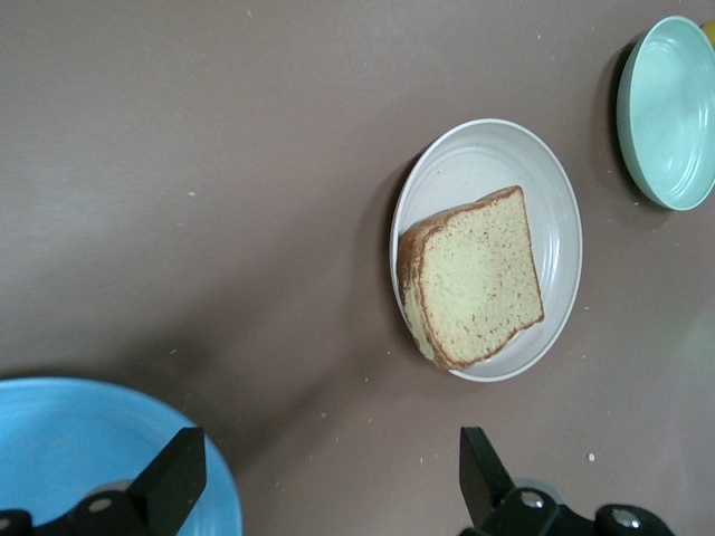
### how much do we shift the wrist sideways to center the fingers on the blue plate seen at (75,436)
left 13.0 cm

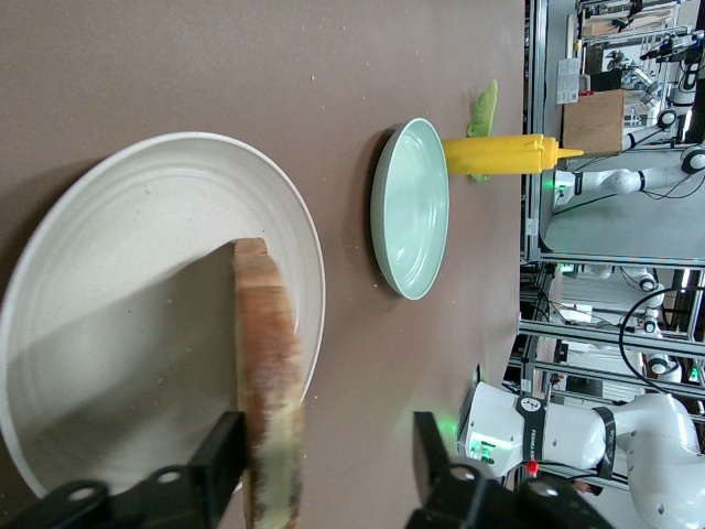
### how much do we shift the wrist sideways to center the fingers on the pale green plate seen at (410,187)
right 7.3 cm

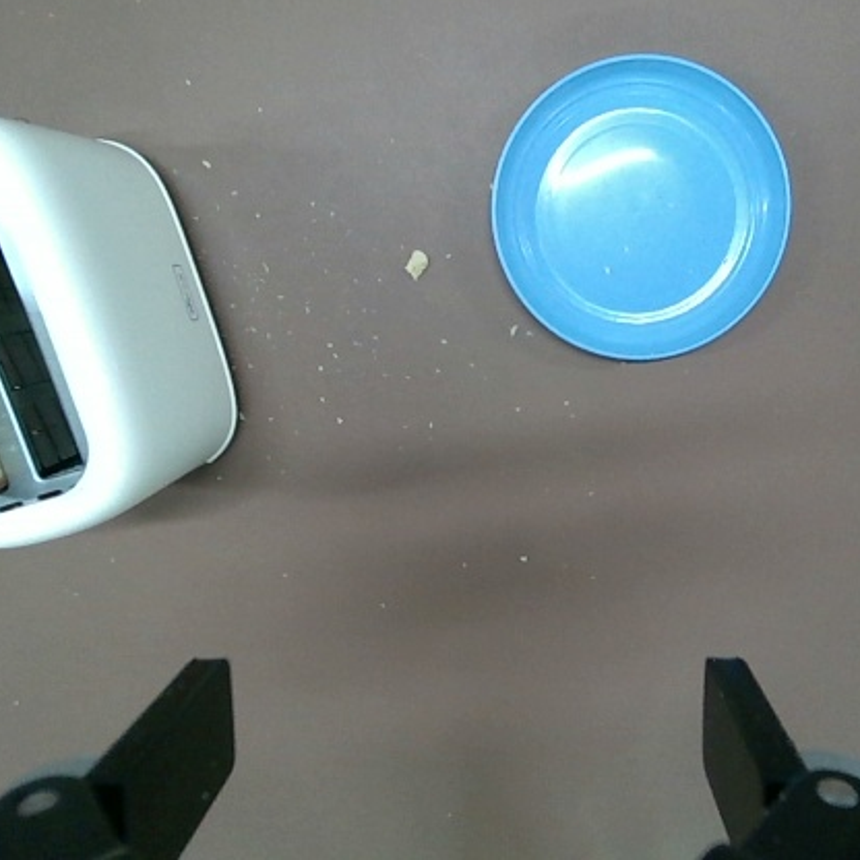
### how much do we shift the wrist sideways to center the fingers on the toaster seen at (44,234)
left 22.7 cm

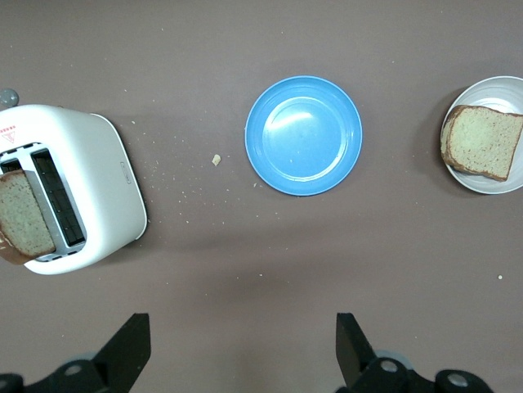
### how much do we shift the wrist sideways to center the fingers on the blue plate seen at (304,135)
right 7.9 cm

